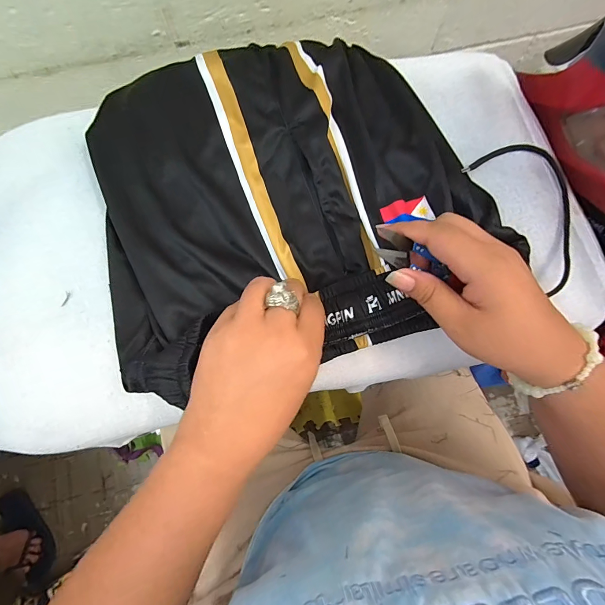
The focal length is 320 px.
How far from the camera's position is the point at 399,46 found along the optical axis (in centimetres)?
54.7

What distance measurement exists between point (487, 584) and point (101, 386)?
0.287 meters

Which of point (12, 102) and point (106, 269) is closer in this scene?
point (106, 269)

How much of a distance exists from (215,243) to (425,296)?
0.174 metres

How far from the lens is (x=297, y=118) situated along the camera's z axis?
29.0 centimetres

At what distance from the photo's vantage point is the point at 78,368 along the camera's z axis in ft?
0.859

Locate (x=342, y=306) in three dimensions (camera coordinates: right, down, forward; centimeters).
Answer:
(3.1, 0.4, 26.7)

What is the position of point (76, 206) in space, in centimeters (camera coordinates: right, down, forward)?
(-21.2, -9.0, 29.5)

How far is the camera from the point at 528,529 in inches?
7.11

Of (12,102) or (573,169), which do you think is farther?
(12,102)

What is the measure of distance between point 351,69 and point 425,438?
440 mm

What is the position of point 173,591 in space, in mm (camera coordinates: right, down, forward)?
(-81, 181, 193)

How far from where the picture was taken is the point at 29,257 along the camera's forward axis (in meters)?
0.286

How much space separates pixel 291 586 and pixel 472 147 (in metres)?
0.386

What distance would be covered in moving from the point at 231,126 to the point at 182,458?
10.55 inches

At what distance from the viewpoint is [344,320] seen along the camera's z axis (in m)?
0.265

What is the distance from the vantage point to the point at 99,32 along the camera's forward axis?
41.1cm

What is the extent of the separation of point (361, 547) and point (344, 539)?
1.2 centimetres

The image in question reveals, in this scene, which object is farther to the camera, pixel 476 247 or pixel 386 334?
pixel 386 334

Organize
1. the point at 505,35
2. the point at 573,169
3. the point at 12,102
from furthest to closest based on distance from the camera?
the point at 505,35 → the point at 12,102 → the point at 573,169

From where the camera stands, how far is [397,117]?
0.313 m

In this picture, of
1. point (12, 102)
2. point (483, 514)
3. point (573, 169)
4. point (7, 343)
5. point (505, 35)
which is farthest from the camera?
point (505, 35)

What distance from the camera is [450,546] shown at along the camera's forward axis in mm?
180
